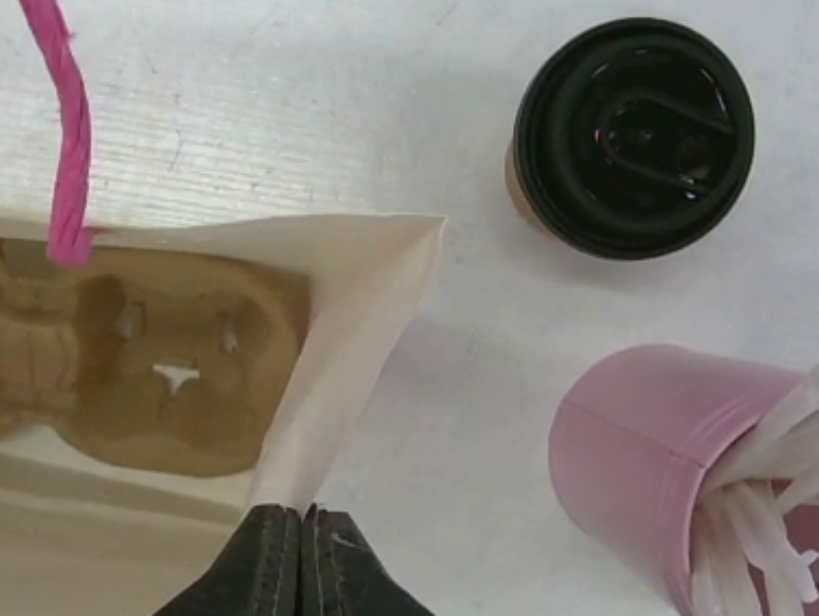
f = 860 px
If the takeout coffee seen at column 629, row 135 and the moulded pulp cup carrier seen at column 33, row 343 were both pushed rightward across the camera's view, which of the takeout coffee seen at column 629, row 135 or the moulded pulp cup carrier seen at column 33, row 343 would be in the lead?
The takeout coffee
Which way, right or left, should the moulded pulp cup carrier seen at column 33, row 343 be pushed, as seen from the camera, to bring it to the middle of the picture?
Right
